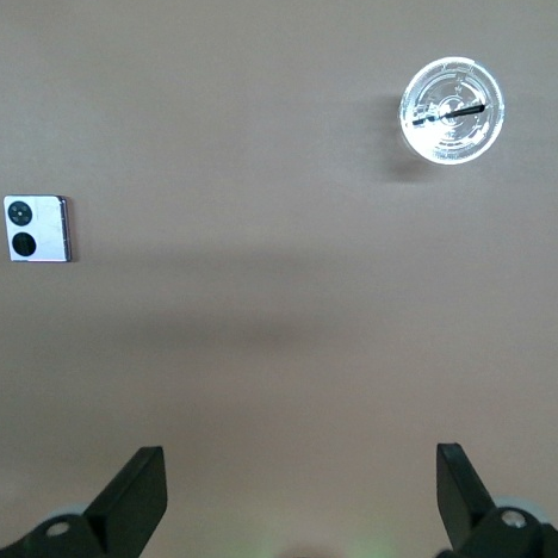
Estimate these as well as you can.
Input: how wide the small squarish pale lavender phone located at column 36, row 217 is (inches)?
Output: 3.1 inches
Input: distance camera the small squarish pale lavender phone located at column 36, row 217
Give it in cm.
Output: 58.8 centimeters
